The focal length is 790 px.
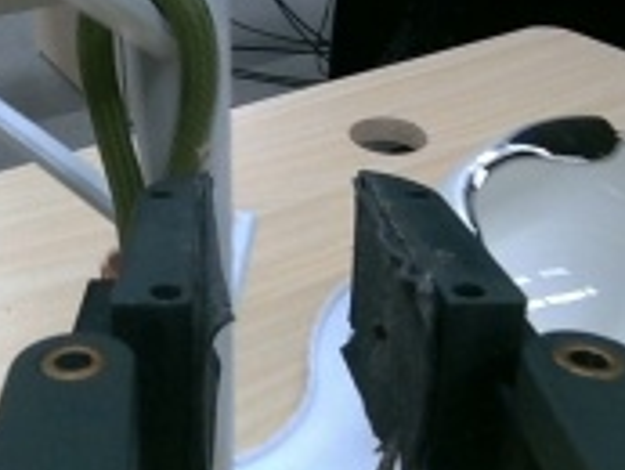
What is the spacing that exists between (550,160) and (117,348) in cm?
21.5

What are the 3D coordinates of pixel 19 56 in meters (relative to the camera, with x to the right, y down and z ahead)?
(-0.771, -0.471, 1.970)

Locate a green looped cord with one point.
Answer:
(182,34)

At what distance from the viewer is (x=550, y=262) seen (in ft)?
1.009

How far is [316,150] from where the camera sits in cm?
48.4

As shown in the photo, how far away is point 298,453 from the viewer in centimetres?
28.2

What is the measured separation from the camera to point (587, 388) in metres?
0.069

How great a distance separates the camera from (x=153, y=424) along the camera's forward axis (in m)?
0.077

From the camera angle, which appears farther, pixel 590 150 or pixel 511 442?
pixel 590 150

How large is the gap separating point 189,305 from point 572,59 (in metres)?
0.592

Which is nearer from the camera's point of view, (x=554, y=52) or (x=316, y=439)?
(x=316, y=439)

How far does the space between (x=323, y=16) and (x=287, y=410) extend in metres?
1.549

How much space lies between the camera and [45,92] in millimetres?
1817

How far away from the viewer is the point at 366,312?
0.342ft

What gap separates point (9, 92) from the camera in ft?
5.929

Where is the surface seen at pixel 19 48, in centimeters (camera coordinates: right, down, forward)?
(-78.8, -50.0, 201.1)

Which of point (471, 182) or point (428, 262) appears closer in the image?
point (428, 262)

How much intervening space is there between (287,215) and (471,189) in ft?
0.599
